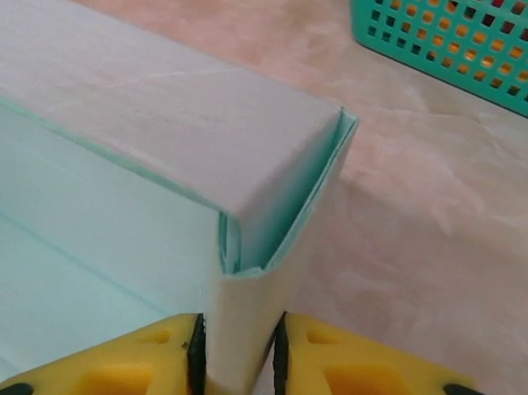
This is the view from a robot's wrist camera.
<question>Along the horizontal axis, is the gripper to the left of the paper box at (107, 179)?</question>
<answer>no</answer>
<question>which way sideways does the green basket at (491, 13) need to go in the picture to line up with the gripper?</question>
<answer>left</answer>
<question>In the displayed image, does the green basket at (491, 13) lie down or up relative to the paper box at (107, 179)?</question>
<answer>up</answer>
<question>Camera-relative depth: does the paper box at (107, 179) move closer or farther to get to the green basket at (491, 13)?</question>
<answer>farther</answer>
